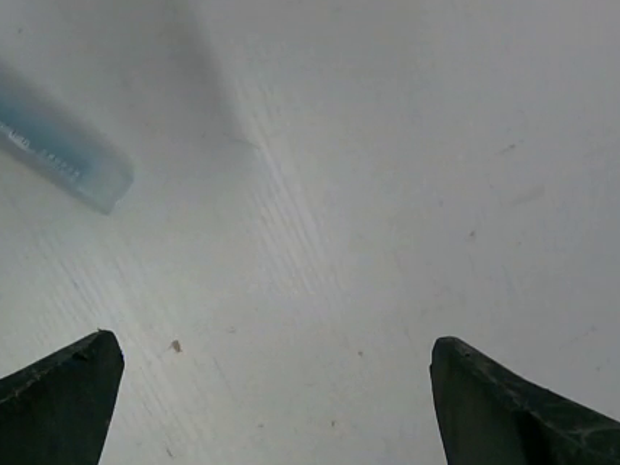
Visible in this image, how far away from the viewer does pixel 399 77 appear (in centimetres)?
27.6

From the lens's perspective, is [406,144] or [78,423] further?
[406,144]

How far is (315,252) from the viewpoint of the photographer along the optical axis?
292mm

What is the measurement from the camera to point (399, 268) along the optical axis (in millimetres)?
308

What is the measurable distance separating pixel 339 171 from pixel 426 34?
0.244ft

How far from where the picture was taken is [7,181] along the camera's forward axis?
244mm

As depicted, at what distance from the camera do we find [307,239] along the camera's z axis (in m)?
0.289

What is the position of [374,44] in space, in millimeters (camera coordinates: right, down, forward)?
(29, -86, 269)

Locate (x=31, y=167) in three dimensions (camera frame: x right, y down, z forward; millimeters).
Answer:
(-118, -28, 240)

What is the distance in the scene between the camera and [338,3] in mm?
259

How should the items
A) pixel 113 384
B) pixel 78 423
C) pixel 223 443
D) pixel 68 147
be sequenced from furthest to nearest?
pixel 223 443 > pixel 68 147 > pixel 113 384 > pixel 78 423

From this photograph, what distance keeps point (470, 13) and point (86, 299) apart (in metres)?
0.226

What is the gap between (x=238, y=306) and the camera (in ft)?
0.950

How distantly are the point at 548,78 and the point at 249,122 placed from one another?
0.154 meters

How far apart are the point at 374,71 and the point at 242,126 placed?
0.067 metres

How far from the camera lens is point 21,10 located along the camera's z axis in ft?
0.747

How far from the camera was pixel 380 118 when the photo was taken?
0.919 feet

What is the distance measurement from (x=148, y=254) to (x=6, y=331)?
7.7 centimetres

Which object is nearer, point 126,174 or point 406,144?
point 126,174

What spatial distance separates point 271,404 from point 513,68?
21.6cm

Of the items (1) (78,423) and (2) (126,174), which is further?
(2) (126,174)

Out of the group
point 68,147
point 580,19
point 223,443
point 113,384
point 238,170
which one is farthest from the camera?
point 223,443

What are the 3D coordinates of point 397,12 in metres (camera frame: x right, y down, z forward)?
(0.039, -0.099, 0.267)
